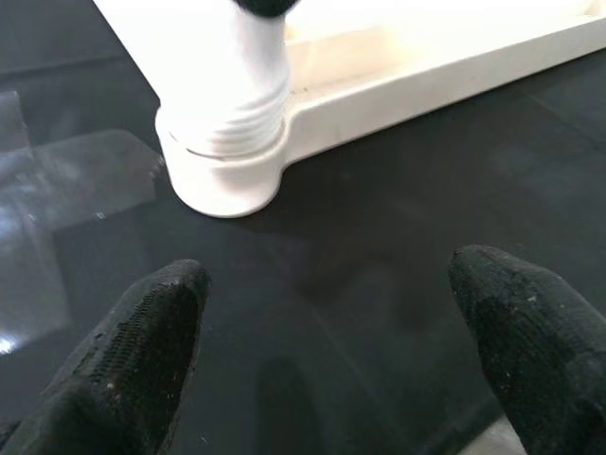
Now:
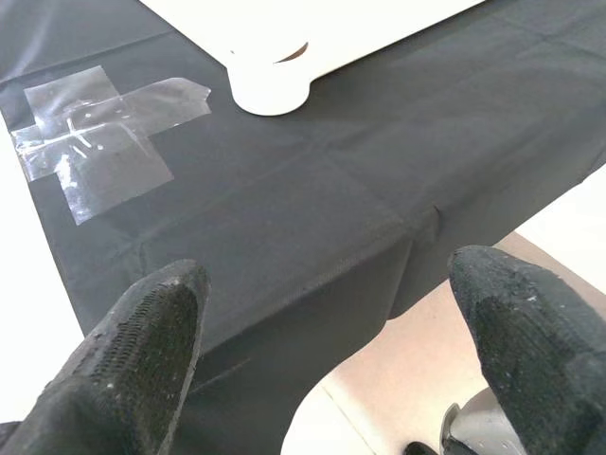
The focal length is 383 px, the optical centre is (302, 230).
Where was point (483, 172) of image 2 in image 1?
hidden
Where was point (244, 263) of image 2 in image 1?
out of view
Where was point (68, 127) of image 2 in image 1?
out of view
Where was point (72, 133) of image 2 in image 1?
out of view
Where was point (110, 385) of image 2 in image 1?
on the gripper
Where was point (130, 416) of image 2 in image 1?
on the gripper
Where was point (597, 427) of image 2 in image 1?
on the gripper
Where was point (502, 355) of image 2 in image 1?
on the gripper
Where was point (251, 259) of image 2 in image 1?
out of view
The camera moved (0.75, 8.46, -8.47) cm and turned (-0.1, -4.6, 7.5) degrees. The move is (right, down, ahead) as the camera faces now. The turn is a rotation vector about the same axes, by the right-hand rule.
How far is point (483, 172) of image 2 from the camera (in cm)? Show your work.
Same point in image 1: hidden, so can't triangulate
Depth by eye ~ 26.4 cm
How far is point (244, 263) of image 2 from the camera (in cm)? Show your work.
Same point in image 1: out of view, so can't triangulate
Depth by eye ~ 22.2 cm
